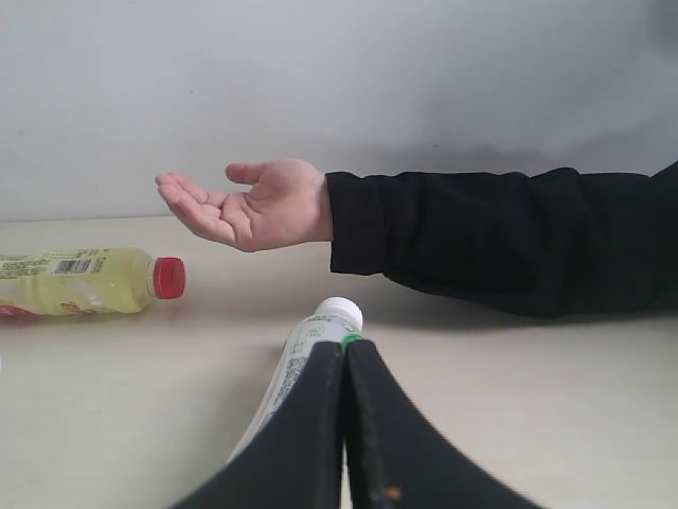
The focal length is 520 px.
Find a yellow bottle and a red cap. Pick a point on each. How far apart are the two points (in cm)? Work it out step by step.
Yellow bottle: pixel (90, 281), depth ≈ 47.8 cm
Red cap: pixel (171, 270), depth ≈ 49.7 cm
Difference across the image ≈ 6.7 cm
Depth difference = 49.7 − 47.8 = 1.9 cm
Total distance = √(difference across the image² + depth difference²) = √(6.7² + 1.9²) = 7.0 cm
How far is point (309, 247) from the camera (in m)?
0.617
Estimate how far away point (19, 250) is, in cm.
65.2
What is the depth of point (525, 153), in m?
0.666
